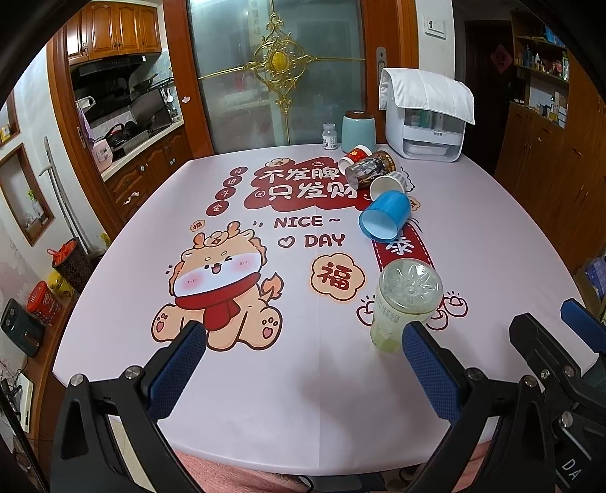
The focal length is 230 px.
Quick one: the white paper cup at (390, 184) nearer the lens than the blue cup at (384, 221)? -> No.
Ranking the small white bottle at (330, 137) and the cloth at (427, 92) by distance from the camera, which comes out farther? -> The small white bottle.
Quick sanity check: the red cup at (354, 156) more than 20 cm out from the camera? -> Yes.
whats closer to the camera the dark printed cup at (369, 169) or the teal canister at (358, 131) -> The dark printed cup.
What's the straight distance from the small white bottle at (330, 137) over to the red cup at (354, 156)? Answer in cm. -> Approximately 21.5 cm.
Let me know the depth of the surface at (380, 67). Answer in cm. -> Approximately 57.5 cm.
